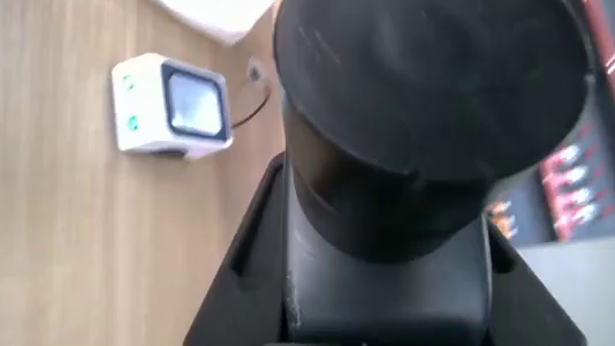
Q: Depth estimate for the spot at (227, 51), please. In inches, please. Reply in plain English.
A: It's roughly 26.5 in from the lens.
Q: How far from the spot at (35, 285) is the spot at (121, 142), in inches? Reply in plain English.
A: Best guess: 6.2 in.
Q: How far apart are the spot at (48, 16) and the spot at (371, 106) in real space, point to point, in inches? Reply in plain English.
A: About 18.0 in apart.
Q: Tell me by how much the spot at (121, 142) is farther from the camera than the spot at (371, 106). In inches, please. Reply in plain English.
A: Estimated 14.4 in.
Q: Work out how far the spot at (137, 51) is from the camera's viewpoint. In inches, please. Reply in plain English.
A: 19.0 in, roughly.
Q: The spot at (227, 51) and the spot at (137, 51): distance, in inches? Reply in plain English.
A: About 8.4 in.
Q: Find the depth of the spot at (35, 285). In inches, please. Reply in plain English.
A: Around 12.6 in.
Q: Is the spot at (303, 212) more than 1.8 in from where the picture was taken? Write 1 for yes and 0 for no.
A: 1
